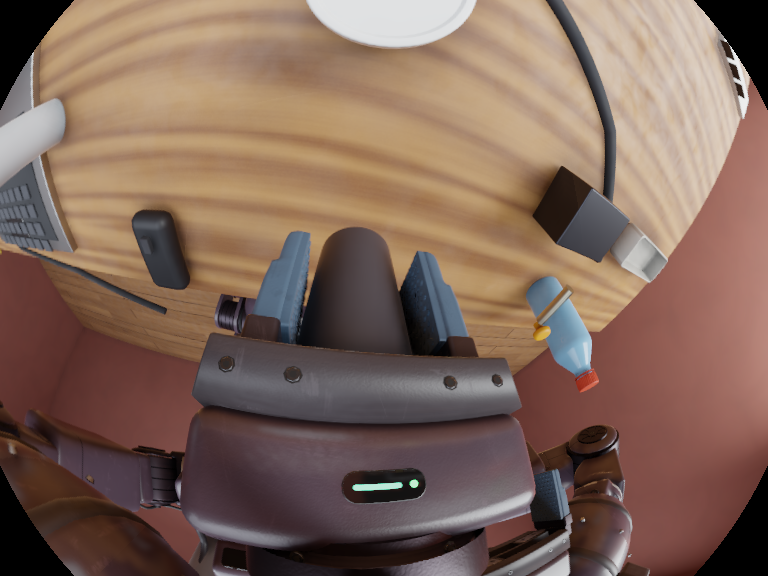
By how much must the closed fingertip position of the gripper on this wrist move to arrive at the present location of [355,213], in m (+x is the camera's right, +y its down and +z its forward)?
(-0.013, -0.059, 0.096)

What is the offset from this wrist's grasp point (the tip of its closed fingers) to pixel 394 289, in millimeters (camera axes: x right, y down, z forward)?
(18, 10, -12)

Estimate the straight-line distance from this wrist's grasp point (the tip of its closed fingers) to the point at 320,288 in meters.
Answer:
0.028

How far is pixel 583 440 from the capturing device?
273mm

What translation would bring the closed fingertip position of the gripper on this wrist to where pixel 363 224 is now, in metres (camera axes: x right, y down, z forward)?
(-0.006, -0.051, 0.106)

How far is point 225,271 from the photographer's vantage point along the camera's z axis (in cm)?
26.2

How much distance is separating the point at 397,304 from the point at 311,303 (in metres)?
0.037

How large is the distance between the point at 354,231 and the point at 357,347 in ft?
0.244

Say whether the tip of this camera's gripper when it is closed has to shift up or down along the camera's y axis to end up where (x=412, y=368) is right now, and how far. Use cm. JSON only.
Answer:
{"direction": "down", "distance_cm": 3.2}

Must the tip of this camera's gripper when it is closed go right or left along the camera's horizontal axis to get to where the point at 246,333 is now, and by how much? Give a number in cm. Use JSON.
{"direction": "left", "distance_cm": 2.7}

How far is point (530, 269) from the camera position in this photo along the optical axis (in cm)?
29.5

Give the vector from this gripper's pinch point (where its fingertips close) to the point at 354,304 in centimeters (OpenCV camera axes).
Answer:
(0.2, 1.6, -3.4)

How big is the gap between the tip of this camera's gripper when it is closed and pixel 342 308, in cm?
4.0

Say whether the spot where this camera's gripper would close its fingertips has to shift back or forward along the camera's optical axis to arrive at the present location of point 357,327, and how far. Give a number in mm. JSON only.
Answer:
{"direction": "back", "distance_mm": 42}

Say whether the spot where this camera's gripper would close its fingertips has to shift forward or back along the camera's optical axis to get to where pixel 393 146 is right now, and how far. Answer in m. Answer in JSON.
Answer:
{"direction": "forward", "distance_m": 0.052}

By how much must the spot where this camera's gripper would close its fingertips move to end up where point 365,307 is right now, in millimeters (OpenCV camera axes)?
(6, 17, -34)

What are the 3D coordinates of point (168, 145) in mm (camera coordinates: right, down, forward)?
(-196, -129, 146)

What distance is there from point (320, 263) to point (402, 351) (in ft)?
0.210

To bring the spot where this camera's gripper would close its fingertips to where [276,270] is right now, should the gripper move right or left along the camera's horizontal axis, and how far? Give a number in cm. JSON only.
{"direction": "left", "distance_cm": 2.6}

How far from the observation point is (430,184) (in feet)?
0.687
